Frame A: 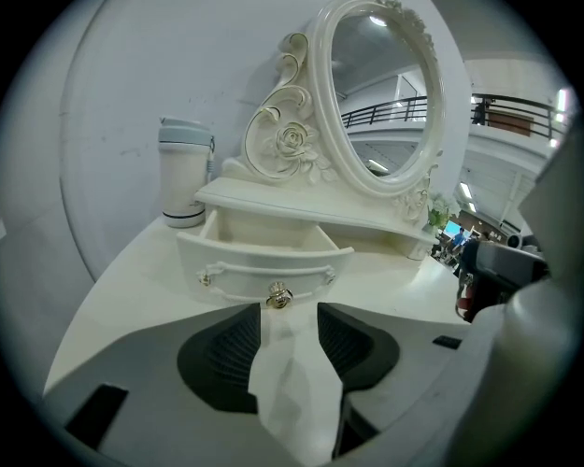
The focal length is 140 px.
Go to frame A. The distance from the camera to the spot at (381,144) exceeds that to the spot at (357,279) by 2742 millimetres.
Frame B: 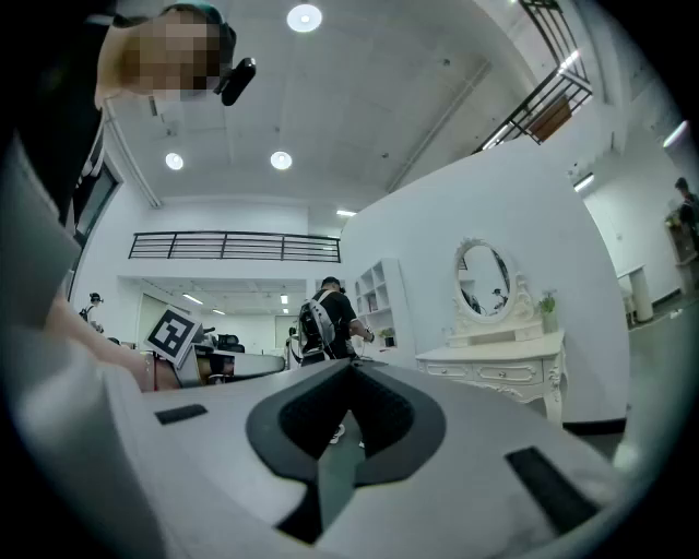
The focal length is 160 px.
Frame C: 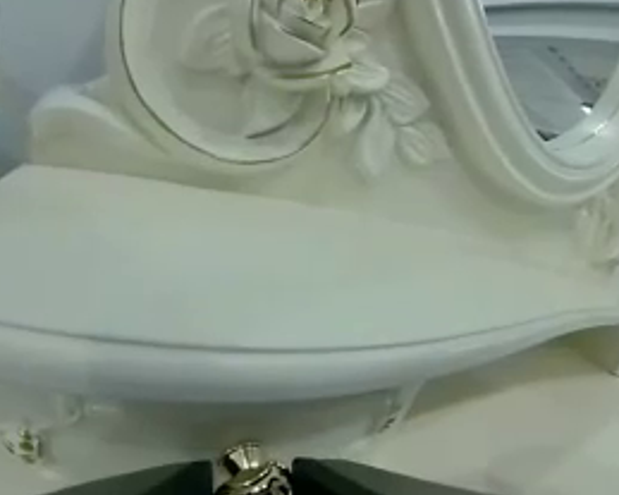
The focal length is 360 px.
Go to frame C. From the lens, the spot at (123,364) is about 57 millimetres away.
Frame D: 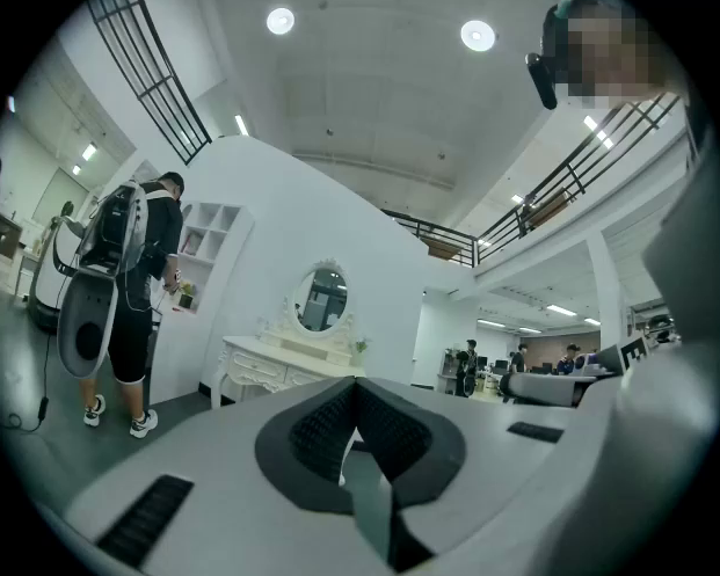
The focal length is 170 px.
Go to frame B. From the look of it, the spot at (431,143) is 4089 millimetres from the camera.
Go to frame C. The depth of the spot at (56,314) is 58 millimetres.
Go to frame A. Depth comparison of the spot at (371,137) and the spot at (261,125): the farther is the spot at (371,137).
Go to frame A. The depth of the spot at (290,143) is 228 millimetres.
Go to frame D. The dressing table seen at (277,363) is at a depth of 984 millimetres.
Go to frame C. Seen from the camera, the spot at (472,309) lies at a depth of 128 millimetres.
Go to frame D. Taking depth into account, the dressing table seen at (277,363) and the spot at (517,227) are 4504 millimetres apart.
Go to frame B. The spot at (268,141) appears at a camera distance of 3492 millimetres.
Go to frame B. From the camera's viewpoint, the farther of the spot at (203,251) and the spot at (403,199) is the spot at (203,251).
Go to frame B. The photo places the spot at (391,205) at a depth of 2390 millimetres.
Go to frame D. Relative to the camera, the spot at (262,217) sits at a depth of 1740 millimetres.
